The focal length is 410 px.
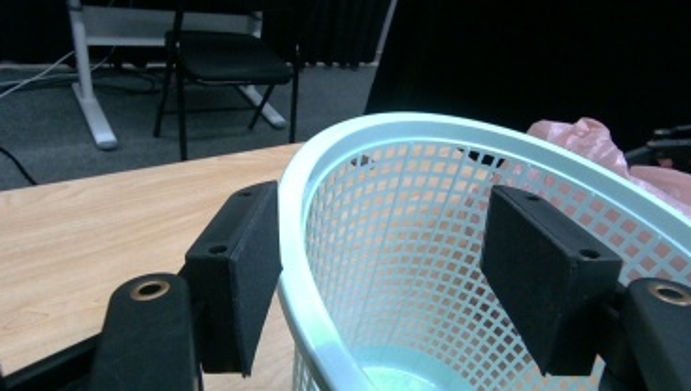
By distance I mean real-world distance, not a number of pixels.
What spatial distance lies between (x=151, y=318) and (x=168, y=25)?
1.974 meters

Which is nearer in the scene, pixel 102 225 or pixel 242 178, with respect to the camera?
pixel 102 225

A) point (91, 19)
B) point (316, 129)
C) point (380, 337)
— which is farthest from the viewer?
point (316, 129)

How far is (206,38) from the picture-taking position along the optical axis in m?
1.462

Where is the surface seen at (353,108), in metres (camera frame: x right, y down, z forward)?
(0.048, -0.485, 2.303)

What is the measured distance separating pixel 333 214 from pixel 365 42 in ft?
8.945

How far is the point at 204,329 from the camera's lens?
0.072 metres

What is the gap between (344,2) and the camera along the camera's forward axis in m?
2.486

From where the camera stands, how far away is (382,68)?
171.9 centimetres

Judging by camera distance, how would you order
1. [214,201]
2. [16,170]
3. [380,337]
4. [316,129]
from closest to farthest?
[380,337] < [214,201] < [16,170] < [316,129]

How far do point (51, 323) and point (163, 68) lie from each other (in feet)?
6.652

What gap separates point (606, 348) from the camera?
0.072m

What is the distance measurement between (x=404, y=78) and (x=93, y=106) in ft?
4.152

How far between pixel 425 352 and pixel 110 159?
152.1 cm

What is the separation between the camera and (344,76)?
8.707ft

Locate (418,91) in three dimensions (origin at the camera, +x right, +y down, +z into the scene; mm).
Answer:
(285, -406, 1613)

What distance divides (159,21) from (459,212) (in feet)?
5.999

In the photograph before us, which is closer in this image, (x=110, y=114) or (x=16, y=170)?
(x=16, y=170)

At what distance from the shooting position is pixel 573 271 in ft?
0.238

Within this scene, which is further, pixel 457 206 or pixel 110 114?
pixel 110 114

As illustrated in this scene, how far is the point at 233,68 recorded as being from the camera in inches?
52.00

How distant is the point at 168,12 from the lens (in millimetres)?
1728

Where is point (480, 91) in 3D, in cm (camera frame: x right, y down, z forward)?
(48.7, -37.4, 148.0)
